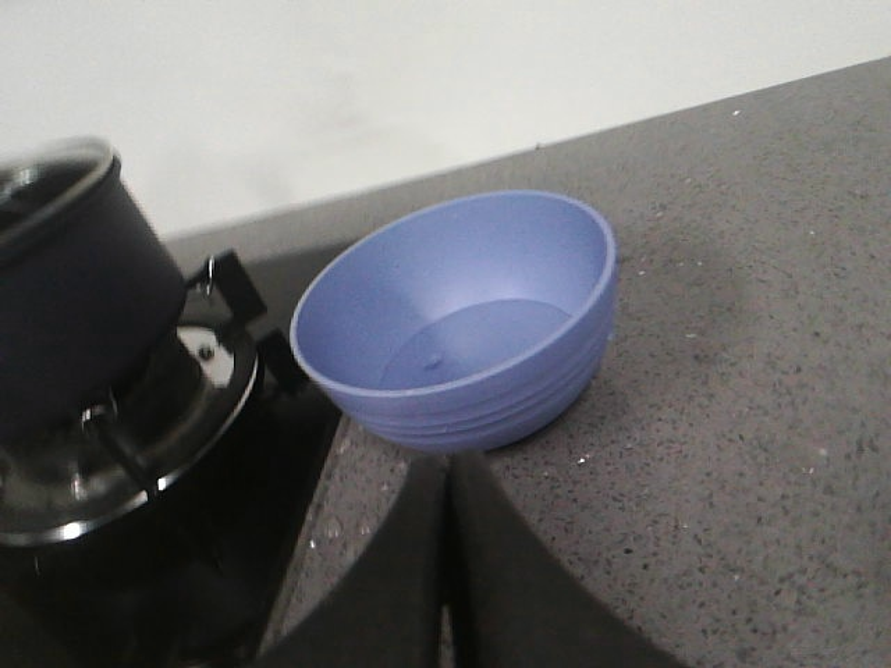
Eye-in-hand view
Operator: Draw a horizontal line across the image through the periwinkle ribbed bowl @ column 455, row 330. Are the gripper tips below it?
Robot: yes
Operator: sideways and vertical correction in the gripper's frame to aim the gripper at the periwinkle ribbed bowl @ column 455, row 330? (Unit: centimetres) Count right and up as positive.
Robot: 0.6, -6.2
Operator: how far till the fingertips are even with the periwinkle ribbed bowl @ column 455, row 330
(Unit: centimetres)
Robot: 23.9
